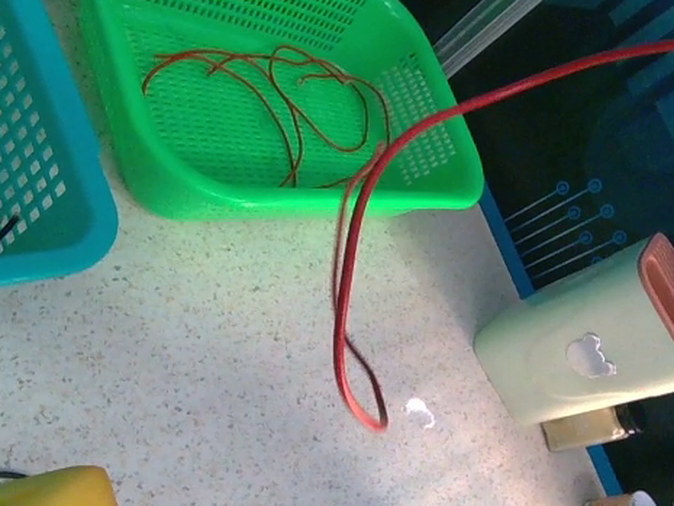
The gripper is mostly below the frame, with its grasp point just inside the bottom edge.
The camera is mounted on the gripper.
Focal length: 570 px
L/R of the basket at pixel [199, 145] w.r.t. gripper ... left
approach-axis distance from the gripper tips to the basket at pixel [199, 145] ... 40.4 cm
